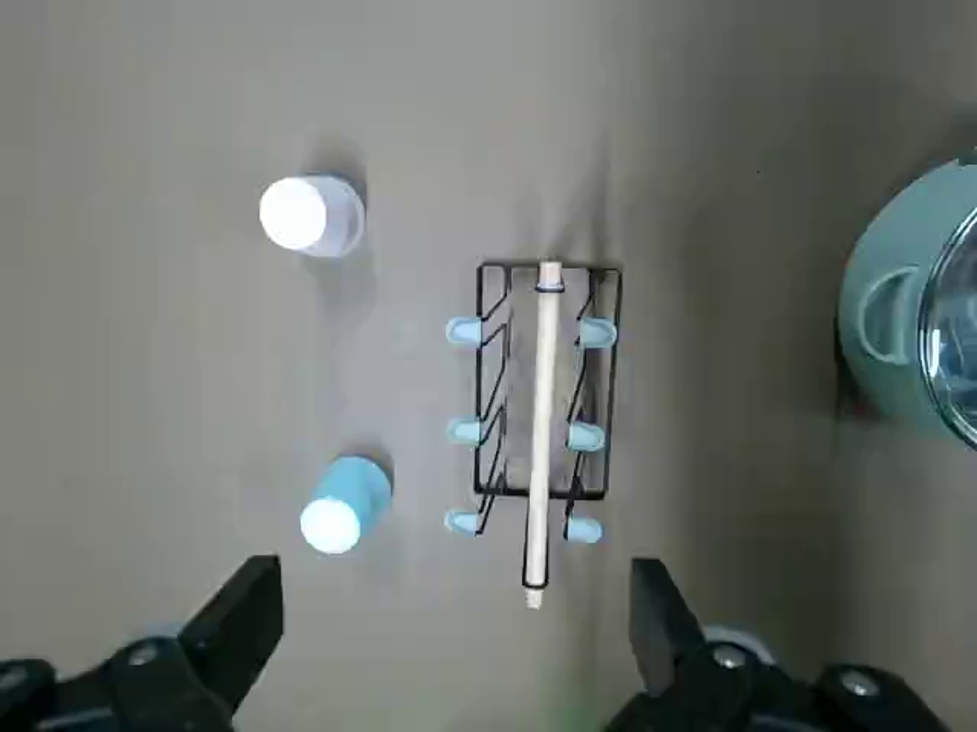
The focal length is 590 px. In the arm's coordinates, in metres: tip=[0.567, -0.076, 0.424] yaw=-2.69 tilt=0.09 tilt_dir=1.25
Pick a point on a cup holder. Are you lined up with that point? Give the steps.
Cup holder: at (542, 397)
Going straight down, the gripper lands at: (517, 343)
Offset right in the image ≈ 0.023 m
Offset up in the image ≈ -0.011 m
Image right, in the arm's axes = (cos(yaw), sin(yaw)) = (cos(-2.69), sin(-2.69)) = (-0.900, -0.436)
Image up, in the arm's axes = (-sin(yaw), cos(yaw)) = (0.436, -0.900)
Move = offset right × image right + offset up × image up = 0.023 × (-0.900, -0.436) + (-0.011) × (0.436, -0.900) = (-0.025, 0.000) m
New position = tip + move = (0.567, -0.076) + (-0.025, 0.000) = (0.542, -0.076) m
Length of the move = √((-0.025)² + 0.000²) = 0.025 m
Lined up (within 0.02 m)? 0.025 ≥ 0.02, so no
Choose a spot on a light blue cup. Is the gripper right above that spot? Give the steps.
Light blue cup: at (348, 504)
Going straight down, the gripper lands at: (517, 343)
Offset right in the image ≈ -0.148 m
Offset up in the image ≈ -0.133 m
Image right, in the arm's axes = (cos(yaw), sin(yaw)) = (cos(-2.69), sin(-2.69)) = (-0.900, -0.436)
Image up, in the arm's axes = (-sin(yaw), cos(yaw)) = (0.436, -0.900)
Move = offset right × image right + offset up × image up = -0.148 × (-0.900, -0.436) + (-0.133) × (0.436, -0.900) = (0.075, 0.184) m
New position = tip + move = (0.567, -0.076) + (0.075, 0.184) = (0.642, 0.108) m
Length of the move = √(0.075² + 0.184²) = 0.199 m
Lined up (within 0.02 m)? 0.199 ≥ 0.02, so no
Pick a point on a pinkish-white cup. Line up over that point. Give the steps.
Pinkish-white cup: at (313, 215)
Going straight down, the gripper lands at: (517, 343)
Offset right in the image ≈ -0.164 m
Offset up in the image ≈ 0.117 m
Image right, in the arm's axes = (cos(yaw), sin(yaw)) = (cos(-2.69), sin(-2.69)) = (-0.900, -0.436)
Image up, in the arm's axes = (-sin(yaw), cos(yaw)) = (0.436, -0.900)
Move = offset right × image right + offset up × image up = -0.164 × (-0.900, -0.436) + 0.117 × (0.436, -0.900) = (0.199, -0.034) m
New position = tip + move = (0.567, -0.076) + (0.199, -0.034) = (0.766, -0.110) m
Length of the move = √(0.199² + (-0.034)²) = 0.202 m
Already lined up (within 0.02 m)? 0.202 ≥ 0.02, so no
